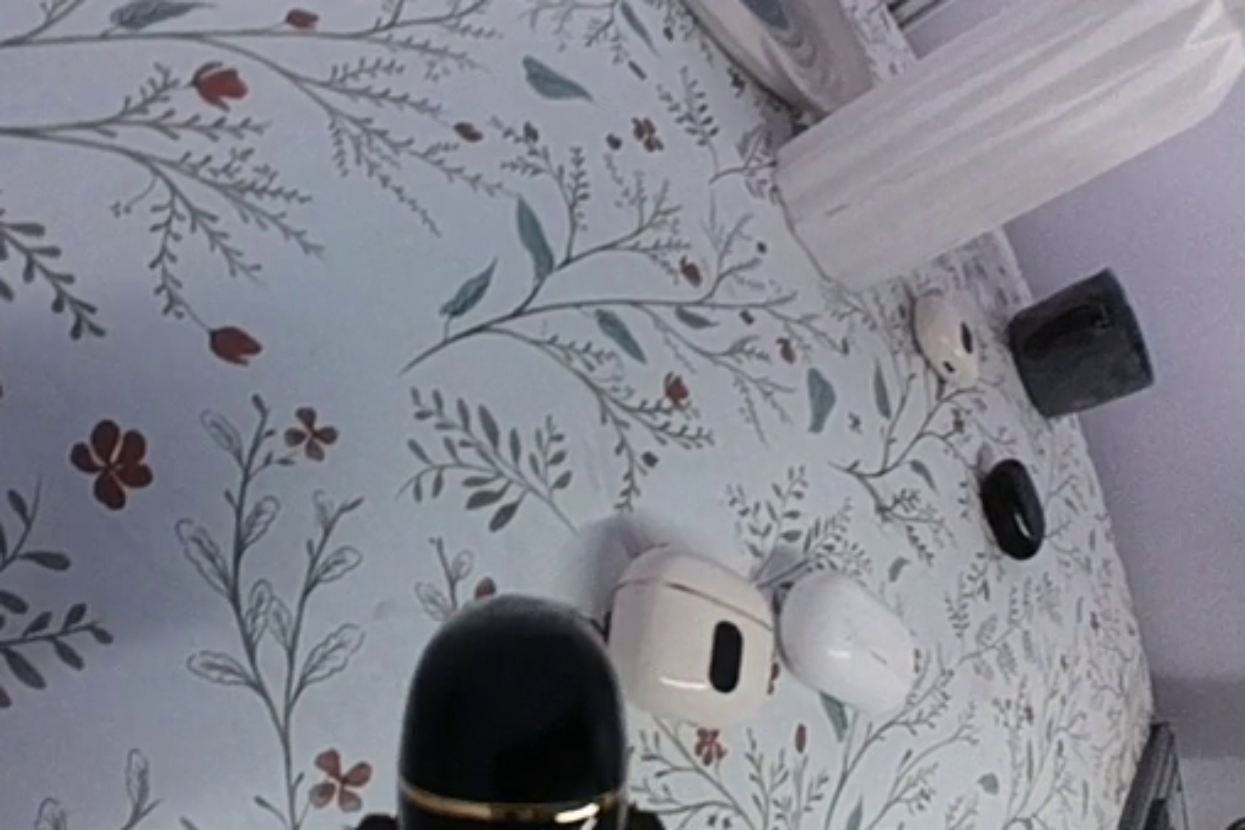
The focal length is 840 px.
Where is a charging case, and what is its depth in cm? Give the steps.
Position in the image: (691, 637)
Opposite edges: (672, 718), (708, 562)
Apparent size = sqrt((708 - 672)^2 + (718 - 562)^2) = 160 px
Physical size: about 4.2 cm
Distance from the camera = focal length * physical size / apparent size = 840 * 4.2 / 160 = 22.1 cm
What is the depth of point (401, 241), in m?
0.217
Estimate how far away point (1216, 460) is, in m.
0.543
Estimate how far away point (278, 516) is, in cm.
17.2
